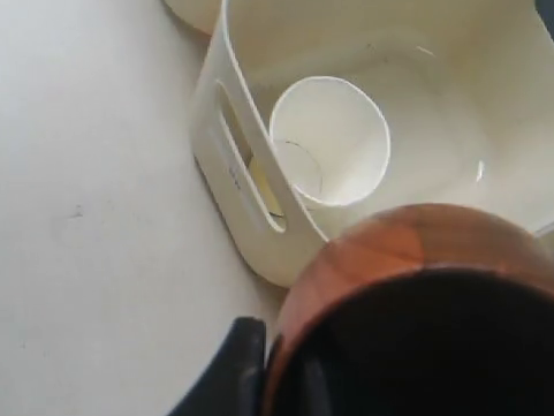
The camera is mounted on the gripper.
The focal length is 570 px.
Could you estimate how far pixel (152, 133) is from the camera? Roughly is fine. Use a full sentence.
The camera sees pixel (152, 133) at a depth of 15 inches.

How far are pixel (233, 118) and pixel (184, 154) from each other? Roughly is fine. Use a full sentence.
Going straight from pixel (233, 118) to pixel (184, 154) covers 4 inches.

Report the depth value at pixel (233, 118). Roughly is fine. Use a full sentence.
The camera is separated from pixel (233, 118) by 11 inches.

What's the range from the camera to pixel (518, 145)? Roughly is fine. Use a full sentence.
Pixel (518, 145) appears at a camera distance of 16 inches.

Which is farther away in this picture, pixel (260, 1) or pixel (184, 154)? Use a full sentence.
In this photo, of pixel (260, 1) and pixel (184, 154), the more distant one is pixel (184, 154).

